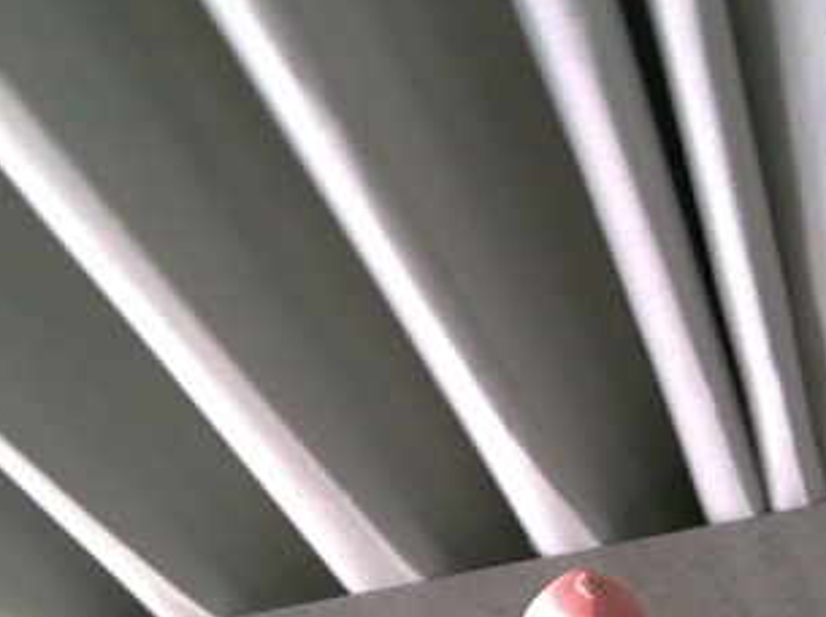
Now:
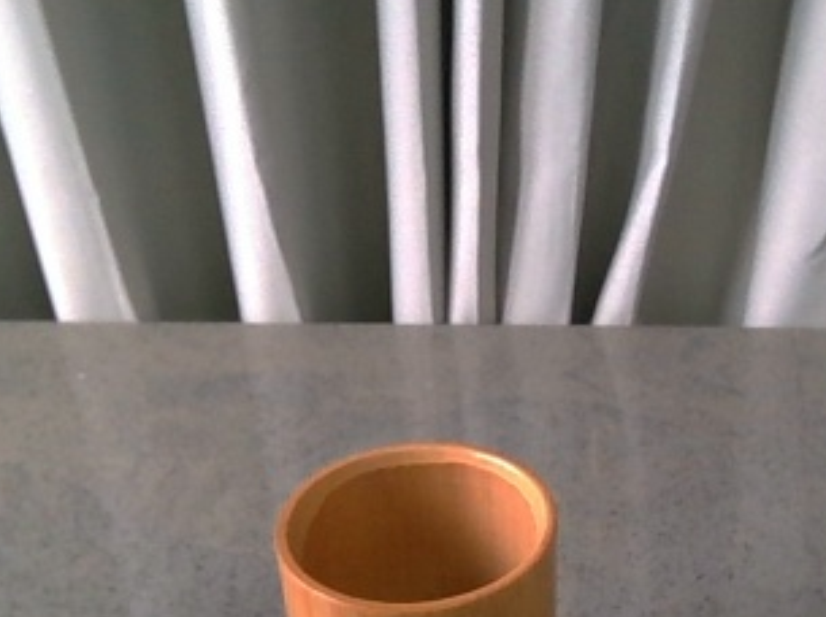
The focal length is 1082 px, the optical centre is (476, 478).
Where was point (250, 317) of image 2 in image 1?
[545, 552]
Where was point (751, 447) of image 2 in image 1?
out of view
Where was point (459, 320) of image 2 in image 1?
[785, 506]
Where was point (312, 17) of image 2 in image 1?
[526, 252]
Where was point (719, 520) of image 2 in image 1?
out of view
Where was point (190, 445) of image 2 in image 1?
out of view
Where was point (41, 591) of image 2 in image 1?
out of view
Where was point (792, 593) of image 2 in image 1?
out of view
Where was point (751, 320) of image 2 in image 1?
out of view
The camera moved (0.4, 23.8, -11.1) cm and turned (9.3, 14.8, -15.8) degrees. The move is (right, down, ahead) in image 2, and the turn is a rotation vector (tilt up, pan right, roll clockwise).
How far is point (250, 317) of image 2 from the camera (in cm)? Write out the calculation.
Match in image 1: (545, 552)
Lens distortion: small
Without the rotation = (545, 552) rotated by (-9.3, -14.8, 15.8) degrees = (215, 711)
Parallax in y = 711 − 317 = 394 px
Pixels from centre = 711 − 478 = 233 px
Depth = (focal length × move down − pixels from centre × move ahead) ÷ parallax = (1082 × 23.8 − 233 × (-11.1)) ÷ 394 = (25751.6 − (-2586.3)) ÷ 394 = 28337.9 ÷ 394 = 71.9 cm
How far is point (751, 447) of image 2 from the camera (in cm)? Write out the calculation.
Match in image 1: out of view, so can't triangulate
Estimated depth ≈ 57.0 cm
